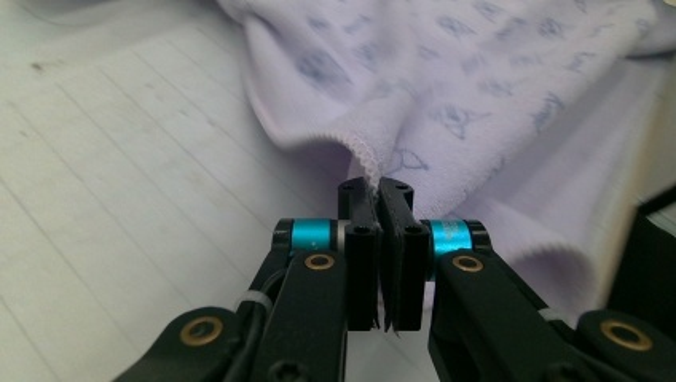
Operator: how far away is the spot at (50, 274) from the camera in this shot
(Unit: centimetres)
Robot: Somewhere near 11.9 centimetres.
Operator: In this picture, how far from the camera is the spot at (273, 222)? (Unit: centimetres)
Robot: Maybe 14.5 centimetres.
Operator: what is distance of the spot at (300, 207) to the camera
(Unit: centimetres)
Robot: About 15.1 centimetres from the camera.
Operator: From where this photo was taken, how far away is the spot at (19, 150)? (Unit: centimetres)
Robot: Depth: 14.2 centimetres.
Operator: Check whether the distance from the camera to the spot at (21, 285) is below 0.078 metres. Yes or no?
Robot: no
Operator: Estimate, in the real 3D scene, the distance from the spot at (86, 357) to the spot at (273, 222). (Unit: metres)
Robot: ~0.075 metres
